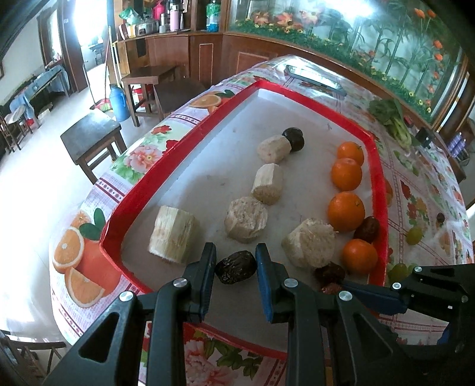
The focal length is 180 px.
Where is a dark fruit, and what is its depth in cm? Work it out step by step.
Position in the image: (240, 266)
Edges: (229, 255), (242, 280)
Span in pixels = √((242 − 229)² + (280 − 255)²) = 28 px
Actual span ≈ 1.7 cm
Distance = focal length × actual span / span in pixels = 180 × 1.7 / 28 = 10.9 cm
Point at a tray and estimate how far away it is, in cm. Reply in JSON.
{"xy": [210, 169], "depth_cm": 16.5}
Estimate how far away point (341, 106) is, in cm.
30.6
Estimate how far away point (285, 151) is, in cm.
16.9
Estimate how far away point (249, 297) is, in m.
0.111
